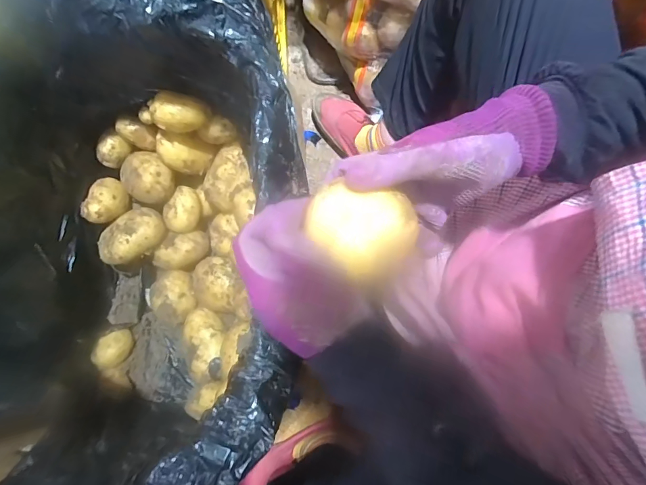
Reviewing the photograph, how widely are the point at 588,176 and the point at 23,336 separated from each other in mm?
597

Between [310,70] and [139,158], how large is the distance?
1.272ft

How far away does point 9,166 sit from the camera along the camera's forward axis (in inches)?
17.05

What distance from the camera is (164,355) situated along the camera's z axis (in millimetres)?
656

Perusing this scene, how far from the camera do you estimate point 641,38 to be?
0.37m

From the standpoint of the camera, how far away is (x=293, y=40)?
2.615 feet

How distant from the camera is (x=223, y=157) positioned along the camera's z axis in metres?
0.59

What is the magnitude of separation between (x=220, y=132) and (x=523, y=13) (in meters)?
0.41

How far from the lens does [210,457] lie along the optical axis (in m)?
0.28

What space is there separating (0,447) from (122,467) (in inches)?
5.92

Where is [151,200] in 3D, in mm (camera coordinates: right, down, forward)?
(-274, -68, 604)

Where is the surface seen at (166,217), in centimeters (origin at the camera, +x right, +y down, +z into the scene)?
(-25.7, -4.0, 62.0)

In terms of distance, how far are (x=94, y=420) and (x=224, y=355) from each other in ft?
0.91

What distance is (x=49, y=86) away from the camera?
50.2 cm

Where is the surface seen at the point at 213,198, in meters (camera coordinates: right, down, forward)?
(-0.178, -0.071, 0.615)

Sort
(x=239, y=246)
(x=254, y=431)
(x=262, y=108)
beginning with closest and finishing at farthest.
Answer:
(x=239, y=246) < (x=254, y=431) < (x=262, y=108)

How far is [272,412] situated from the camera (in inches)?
12.89

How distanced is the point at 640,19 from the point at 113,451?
27.13 inches

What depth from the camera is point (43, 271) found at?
0.51 metres

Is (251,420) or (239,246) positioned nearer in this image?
(239,246)

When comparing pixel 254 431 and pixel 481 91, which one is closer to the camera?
pixel 254 431

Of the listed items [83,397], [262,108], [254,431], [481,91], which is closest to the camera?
[254,431]

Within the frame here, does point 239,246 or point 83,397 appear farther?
point 83,397
